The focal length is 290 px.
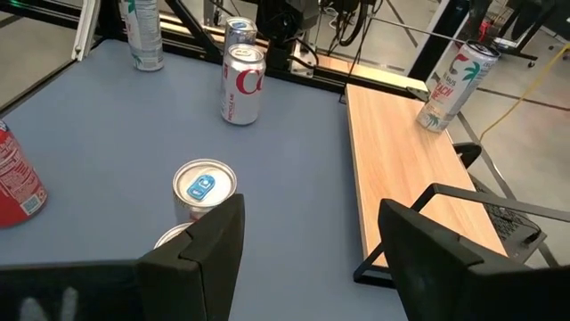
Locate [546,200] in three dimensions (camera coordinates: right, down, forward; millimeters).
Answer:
(1770, 262, 1960)

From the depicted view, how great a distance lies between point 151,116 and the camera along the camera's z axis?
47.6cm

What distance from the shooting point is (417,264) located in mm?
79

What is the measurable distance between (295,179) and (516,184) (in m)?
2.250

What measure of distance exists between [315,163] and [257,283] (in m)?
0.225

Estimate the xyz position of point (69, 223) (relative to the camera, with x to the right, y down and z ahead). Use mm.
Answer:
(-247, 69, 322)

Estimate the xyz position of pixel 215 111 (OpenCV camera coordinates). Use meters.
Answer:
(-0.132, -0.092, 0.522)

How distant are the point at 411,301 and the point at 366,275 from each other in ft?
0.942

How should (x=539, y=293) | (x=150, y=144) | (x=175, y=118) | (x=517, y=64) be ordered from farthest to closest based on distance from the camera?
(x=517, y=64)
(x=175, y=118)
(x=150, y=144)
(x=539, y=293)

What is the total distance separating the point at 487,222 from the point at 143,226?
0.459 m

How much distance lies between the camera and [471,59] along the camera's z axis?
456mm

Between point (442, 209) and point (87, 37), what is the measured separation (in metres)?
0.690

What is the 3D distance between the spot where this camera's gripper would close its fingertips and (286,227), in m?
0.282

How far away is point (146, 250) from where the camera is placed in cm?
32.0

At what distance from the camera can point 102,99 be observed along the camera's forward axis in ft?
1.573

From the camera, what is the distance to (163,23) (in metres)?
0.658

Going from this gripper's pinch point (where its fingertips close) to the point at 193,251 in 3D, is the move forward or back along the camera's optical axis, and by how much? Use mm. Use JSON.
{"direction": "back", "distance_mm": 45}

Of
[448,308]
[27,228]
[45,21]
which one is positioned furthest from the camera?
[45,21]

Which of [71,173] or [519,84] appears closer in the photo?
[71,173]

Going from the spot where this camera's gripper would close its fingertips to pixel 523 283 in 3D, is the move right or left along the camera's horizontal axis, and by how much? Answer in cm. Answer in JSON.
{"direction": "right", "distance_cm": 2.9}

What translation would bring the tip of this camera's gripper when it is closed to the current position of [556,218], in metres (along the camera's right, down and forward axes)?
(0.213, 0.028, 0.129)

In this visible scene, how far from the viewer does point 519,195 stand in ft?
6.341

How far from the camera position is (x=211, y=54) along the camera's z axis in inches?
24.74

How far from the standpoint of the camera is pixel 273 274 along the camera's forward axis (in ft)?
1.089

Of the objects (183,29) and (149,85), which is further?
(183,29)

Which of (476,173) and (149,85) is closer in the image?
(149,85)

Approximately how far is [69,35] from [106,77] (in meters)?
0.184
